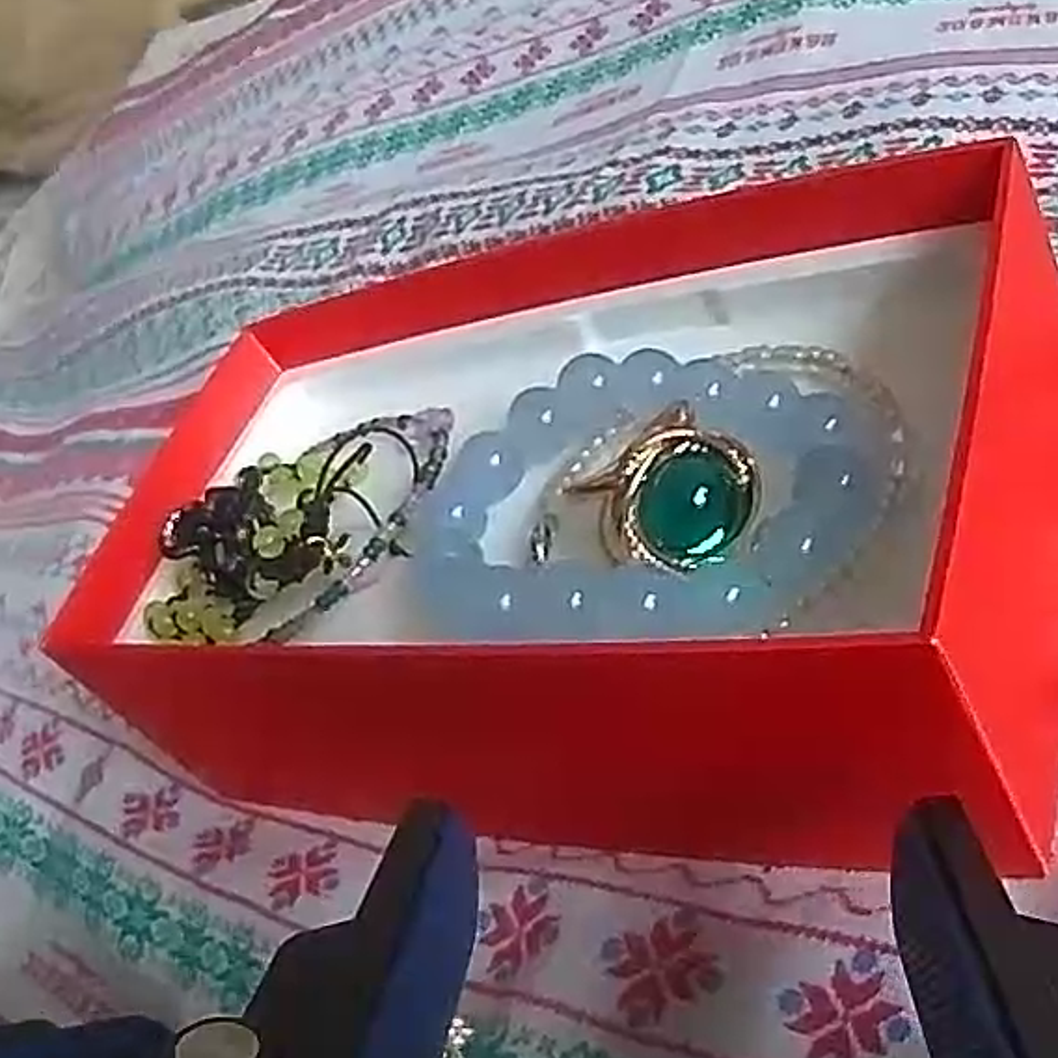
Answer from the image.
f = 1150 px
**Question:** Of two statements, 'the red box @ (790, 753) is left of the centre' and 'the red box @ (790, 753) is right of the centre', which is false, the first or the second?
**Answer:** The first

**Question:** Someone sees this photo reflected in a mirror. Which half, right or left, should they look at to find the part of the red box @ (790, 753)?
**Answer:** Left

